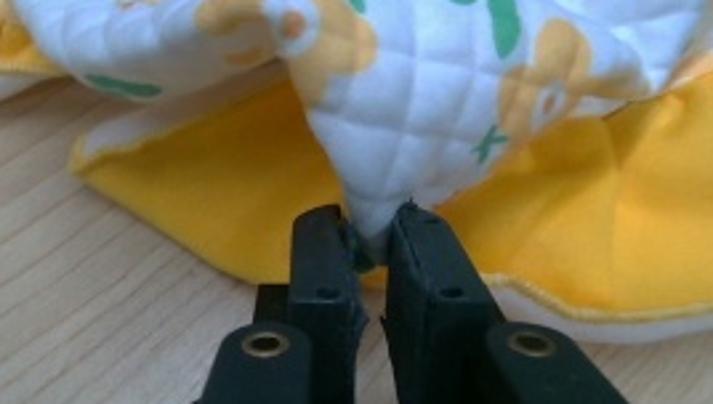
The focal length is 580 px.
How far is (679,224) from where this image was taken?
0.456ft

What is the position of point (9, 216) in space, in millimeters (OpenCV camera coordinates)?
(-83, 3, 129)

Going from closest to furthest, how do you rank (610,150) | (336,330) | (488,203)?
(336,330)
(488,203)
(610,150)

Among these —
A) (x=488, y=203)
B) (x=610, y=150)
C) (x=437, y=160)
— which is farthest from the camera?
(x=610, y=150)

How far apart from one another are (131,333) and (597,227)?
100mm

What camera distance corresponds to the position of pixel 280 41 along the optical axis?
8.7 centimetres

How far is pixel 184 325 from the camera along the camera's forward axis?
123mm

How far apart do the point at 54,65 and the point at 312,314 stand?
0.087 meters

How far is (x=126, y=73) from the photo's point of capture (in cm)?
10.1

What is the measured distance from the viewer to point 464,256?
0.084 metres

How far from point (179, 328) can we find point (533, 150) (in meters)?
0.091

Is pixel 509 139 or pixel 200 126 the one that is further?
pixel 200 126

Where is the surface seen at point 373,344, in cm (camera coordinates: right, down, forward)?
(0.3, 2.8, 11.5)

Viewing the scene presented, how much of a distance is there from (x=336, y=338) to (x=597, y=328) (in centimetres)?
5.8

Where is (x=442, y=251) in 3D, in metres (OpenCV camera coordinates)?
(0.012, 0.007, 0.086)

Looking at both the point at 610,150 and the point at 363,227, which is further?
the point at 610,150

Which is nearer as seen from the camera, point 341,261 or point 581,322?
point 341,261

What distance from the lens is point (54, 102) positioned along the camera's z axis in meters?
0.147

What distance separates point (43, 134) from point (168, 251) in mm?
48

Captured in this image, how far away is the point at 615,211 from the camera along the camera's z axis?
128 millimetres

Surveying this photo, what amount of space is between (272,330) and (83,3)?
87 millimetres

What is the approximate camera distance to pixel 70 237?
0.129 m

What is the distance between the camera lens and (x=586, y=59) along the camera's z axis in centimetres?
10.4
